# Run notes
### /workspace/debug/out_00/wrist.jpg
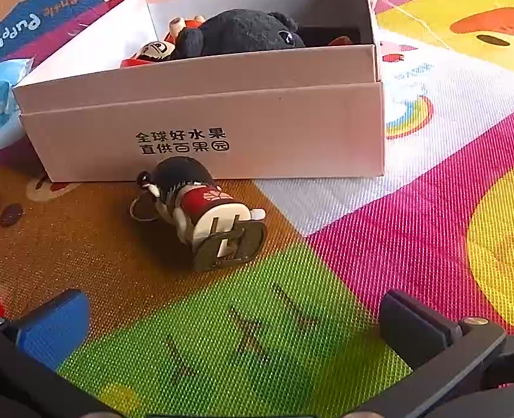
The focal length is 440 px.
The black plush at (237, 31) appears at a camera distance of 19.8 cm.
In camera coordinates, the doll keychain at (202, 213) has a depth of 17.2 cm.
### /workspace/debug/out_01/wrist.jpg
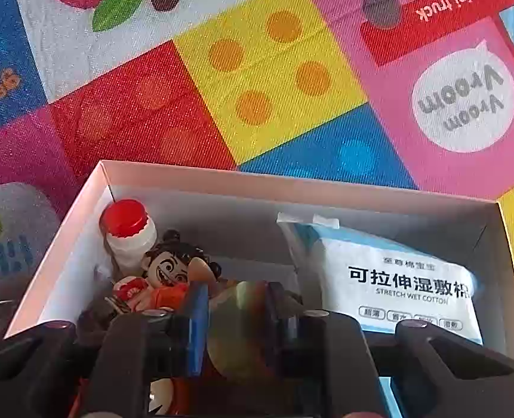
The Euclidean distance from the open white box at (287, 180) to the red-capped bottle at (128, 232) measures 8.0 cm.
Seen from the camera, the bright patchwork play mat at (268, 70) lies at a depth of 27.9 cm.
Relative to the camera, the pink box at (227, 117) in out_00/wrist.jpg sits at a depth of 20.4 cm.
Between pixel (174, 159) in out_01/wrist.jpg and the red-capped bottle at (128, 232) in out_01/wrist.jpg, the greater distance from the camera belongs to pixel (174, 159) in out_01/wrist.jpg.
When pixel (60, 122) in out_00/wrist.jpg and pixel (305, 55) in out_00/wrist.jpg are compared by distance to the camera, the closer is pixel (305, 55) in out_00/wrist.jpg.
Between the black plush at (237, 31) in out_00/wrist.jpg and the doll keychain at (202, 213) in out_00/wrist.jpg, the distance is 9.0 cm.
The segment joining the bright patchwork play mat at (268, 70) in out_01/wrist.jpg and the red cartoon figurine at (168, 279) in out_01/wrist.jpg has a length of 15.1 cm.
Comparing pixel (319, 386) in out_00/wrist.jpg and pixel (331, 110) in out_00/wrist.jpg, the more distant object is pixel (331, 110) in out_00/wrist.jpg.
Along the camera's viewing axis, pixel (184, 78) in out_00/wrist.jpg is 19.5 cm out.
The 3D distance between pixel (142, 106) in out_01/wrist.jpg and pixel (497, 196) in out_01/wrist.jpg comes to 24.6 cm.
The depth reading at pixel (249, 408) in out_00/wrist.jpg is 13.6 cm.
